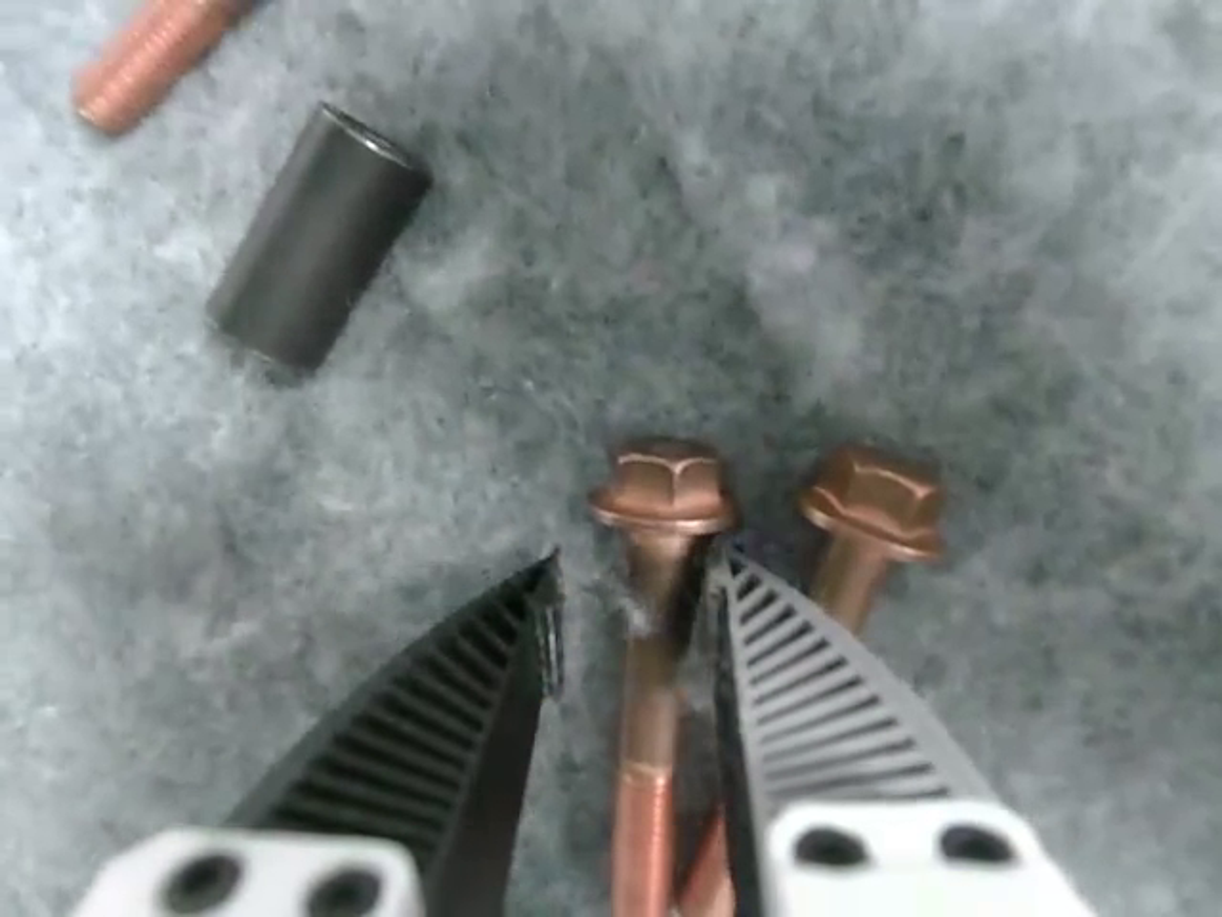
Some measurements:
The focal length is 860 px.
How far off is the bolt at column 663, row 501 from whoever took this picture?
11 cm

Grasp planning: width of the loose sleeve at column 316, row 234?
2 cm

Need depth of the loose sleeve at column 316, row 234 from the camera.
12 cm

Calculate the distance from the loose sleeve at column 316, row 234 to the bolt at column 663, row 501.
6 cm

